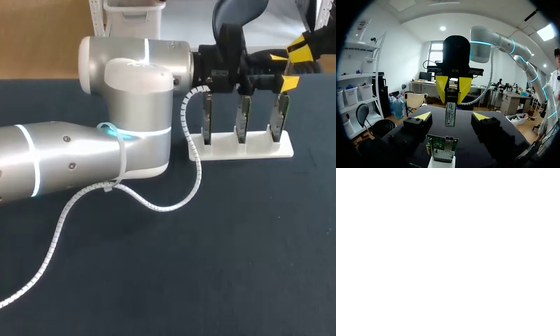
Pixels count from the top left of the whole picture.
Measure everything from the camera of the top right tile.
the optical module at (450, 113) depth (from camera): 0.10 metres
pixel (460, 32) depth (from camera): 2.07 metres
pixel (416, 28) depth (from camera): 1.76 metres
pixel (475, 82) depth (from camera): 2.78 metres
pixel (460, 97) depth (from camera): 0.10 metres
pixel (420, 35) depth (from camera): 2.28 metres
